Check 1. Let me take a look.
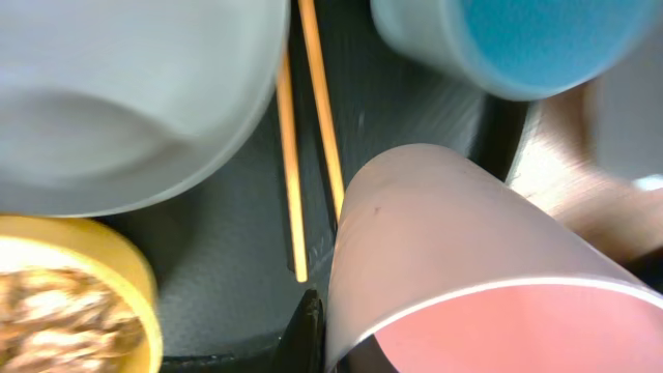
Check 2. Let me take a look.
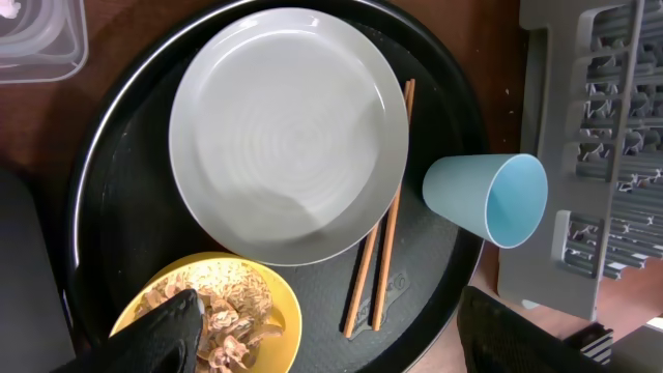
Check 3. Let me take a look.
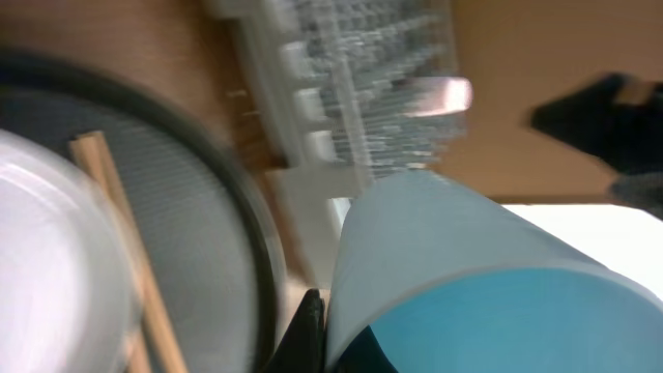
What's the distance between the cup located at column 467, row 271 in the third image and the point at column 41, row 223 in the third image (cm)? Around 21.9 cm.
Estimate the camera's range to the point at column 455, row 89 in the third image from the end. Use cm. Maybe 18.3 cm.
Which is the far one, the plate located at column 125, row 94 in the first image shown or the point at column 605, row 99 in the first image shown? The point at column 605, row 99 in the first image shown is the more distant one.
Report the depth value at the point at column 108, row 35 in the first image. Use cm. Roughly 13.5 cm.
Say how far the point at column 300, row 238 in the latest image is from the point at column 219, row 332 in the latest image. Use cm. Roughly 13.5 cm.
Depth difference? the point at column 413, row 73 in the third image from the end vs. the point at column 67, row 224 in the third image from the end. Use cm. Something like 2.9 cm.
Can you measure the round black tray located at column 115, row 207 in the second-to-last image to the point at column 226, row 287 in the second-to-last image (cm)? Looks like 9.4 cm.
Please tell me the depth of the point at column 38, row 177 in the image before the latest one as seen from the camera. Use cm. Approximately 19.8 cm.
